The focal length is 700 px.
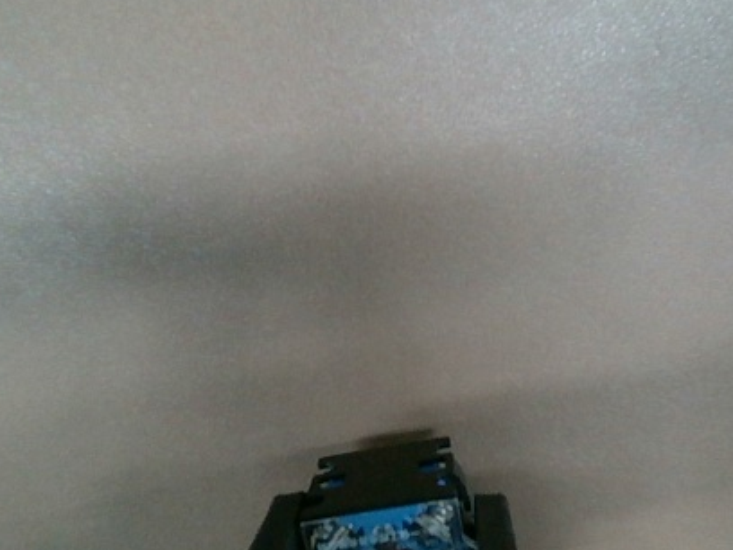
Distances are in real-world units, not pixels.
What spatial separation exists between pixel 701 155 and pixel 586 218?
1.18 inches

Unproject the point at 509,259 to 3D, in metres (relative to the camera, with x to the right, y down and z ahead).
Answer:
(0.034, -0.004, 0.163)

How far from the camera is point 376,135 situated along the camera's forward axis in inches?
6.33

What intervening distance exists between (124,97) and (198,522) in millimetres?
108

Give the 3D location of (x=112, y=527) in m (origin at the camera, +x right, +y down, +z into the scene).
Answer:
(-0.067, 0.067, 0.190)

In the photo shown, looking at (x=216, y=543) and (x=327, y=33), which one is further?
(x=216, y=543)

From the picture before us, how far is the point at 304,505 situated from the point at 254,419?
3.6 cm

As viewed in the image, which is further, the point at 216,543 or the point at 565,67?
the point at 216,543

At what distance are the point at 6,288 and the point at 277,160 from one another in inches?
2.95

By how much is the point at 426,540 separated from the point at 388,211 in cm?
7.3

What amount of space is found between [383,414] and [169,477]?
5.9cm

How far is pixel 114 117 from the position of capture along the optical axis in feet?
0.55

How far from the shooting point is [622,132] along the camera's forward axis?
154 mm

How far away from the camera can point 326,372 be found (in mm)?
174

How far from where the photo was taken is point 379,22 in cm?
15.6

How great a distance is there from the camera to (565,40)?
152 millimetres

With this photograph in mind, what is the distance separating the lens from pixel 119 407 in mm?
182

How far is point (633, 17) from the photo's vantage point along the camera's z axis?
0.15 m

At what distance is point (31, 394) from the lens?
0.18m

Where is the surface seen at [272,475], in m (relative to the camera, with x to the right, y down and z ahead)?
(-0.024, 0.052, 0.182)
